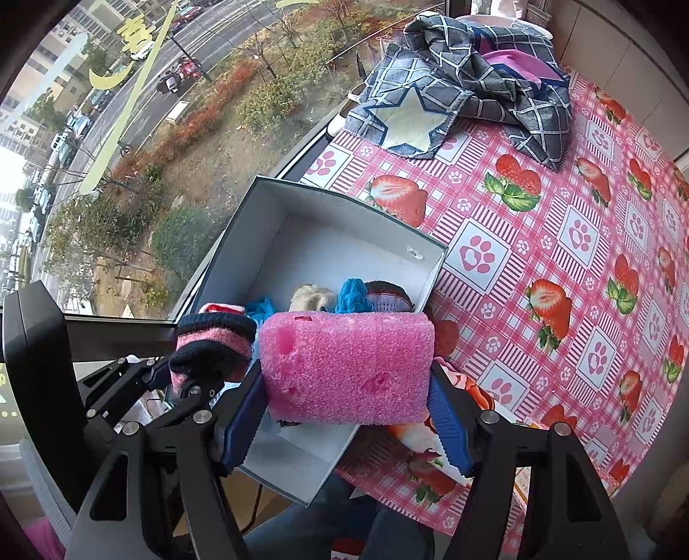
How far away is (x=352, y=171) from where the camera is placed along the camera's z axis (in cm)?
33.2

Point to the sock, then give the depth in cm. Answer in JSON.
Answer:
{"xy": [211, 340], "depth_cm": 13.9}

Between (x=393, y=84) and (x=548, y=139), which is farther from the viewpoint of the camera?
(x=393, y=84)

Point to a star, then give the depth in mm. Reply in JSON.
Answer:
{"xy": [411, 122], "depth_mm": 305}

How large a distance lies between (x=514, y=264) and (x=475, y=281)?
60 millimetres

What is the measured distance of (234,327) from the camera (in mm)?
153

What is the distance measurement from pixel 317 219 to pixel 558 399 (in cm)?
39.7

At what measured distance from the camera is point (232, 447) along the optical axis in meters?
0.06

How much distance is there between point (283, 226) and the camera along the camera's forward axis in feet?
1.10

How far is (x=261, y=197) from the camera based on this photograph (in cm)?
26.8

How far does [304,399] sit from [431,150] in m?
0.34

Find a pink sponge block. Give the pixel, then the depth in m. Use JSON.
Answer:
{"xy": [347, 365], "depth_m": 0.101}

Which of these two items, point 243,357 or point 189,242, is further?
point 189,242

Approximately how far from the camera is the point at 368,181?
0.33 meters

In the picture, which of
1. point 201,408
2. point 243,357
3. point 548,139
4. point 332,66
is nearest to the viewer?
point 201,408

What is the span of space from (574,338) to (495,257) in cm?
16.0

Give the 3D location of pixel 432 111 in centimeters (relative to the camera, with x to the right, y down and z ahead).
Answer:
(11.7, -25.0, 28.8)

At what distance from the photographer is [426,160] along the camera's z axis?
31.3cm

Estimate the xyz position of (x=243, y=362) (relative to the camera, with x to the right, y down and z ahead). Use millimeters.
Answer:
(-67, 44, 158)

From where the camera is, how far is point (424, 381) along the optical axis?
0.10 meters
